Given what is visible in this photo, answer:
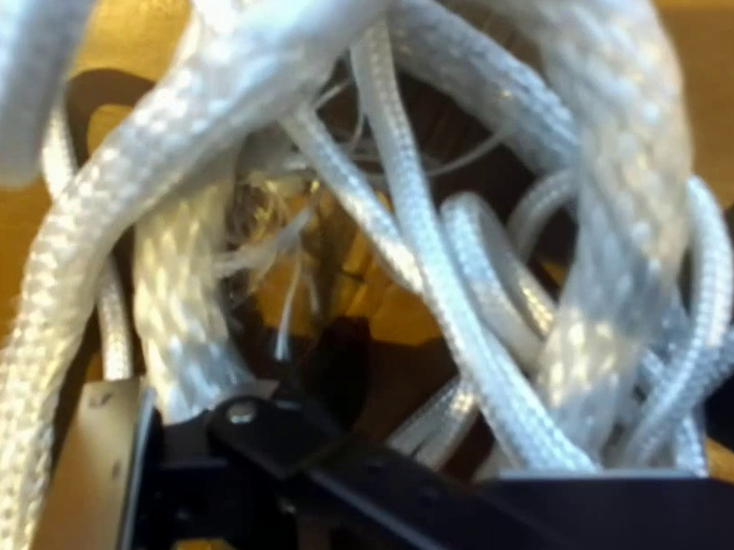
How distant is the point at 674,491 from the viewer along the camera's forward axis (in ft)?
0.28

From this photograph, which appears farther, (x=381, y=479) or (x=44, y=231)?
(x=44, y=231)

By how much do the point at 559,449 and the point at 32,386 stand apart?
0.342 ft

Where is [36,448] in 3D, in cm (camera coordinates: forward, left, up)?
(14.0, 6.8, -3.6)

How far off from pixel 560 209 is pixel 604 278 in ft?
0.09

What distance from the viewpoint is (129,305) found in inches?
5.50

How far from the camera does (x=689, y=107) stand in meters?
0.12

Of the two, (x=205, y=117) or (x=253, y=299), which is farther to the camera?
(x=253, y=299)

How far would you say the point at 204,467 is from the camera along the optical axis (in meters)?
0.10

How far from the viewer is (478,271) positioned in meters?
0.12

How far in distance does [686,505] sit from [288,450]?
54 mm

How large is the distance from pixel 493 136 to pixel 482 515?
7.5 cm

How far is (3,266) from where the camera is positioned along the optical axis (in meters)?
0.14

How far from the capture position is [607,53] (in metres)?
0.10

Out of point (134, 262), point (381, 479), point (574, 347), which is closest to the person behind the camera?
point (381, 479)

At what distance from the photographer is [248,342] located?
141mm

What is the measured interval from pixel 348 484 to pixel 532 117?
0.07 meters

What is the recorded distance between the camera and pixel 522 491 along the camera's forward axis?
0.09m

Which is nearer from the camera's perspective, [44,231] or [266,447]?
[266,447]

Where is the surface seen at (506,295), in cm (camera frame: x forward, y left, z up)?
(11.8, -2.5, -0.4)

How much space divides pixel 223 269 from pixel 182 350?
0.02m

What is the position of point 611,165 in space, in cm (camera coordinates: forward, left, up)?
(9.9, -3.8, 1.7)

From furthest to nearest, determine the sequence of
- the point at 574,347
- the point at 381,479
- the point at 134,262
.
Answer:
the point at 134,262, the point at 574,347, the point at 381,479
